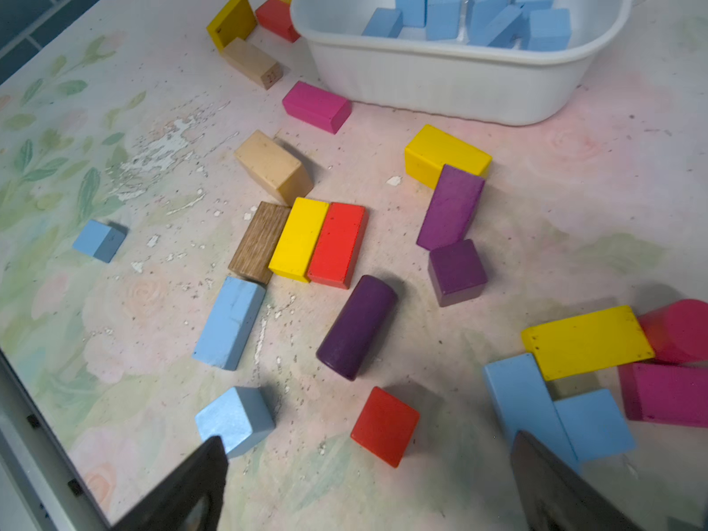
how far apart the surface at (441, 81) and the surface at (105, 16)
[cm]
About 51.4 cm.
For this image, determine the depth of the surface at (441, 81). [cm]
About 23.0 cm.
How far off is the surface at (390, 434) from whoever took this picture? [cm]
About 15.9 cm.
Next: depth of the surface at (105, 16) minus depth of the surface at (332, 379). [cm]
About 24.4 cm.
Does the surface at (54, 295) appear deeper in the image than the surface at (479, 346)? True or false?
True.
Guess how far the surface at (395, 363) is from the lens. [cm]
About 19.9 cm.
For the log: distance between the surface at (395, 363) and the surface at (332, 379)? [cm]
About 4.5 cm.
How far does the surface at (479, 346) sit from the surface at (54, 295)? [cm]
About 36.5 cm.
